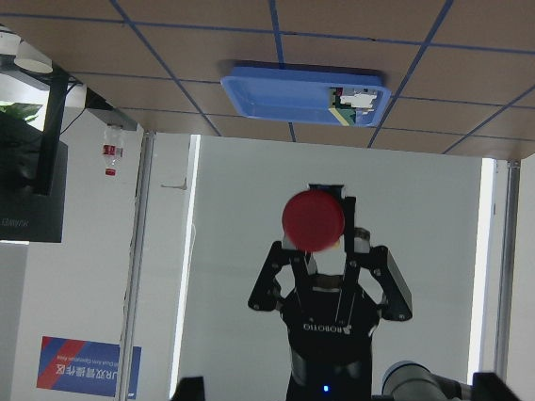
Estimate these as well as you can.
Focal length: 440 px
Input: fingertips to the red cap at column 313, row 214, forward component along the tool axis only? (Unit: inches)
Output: 8.0 inches ahead.
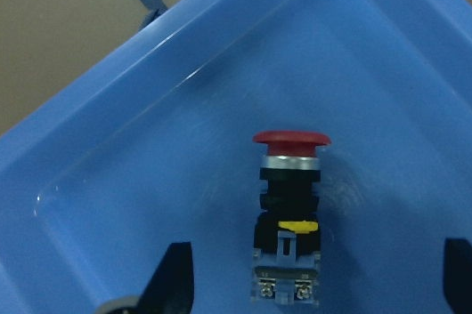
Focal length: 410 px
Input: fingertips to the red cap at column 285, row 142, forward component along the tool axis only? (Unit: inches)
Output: 1.3 inches ahead.
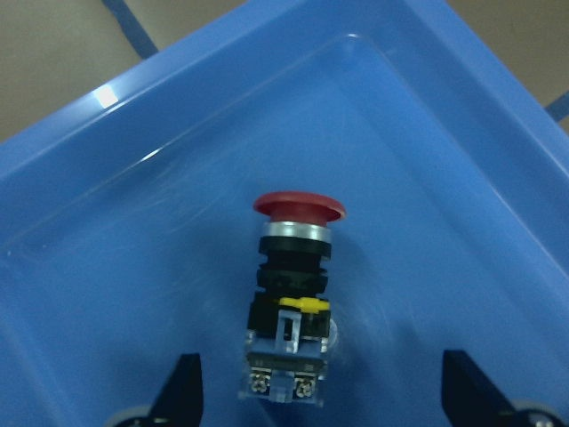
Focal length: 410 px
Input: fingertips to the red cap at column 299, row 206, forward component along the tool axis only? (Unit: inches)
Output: 0.2 inches ahead.
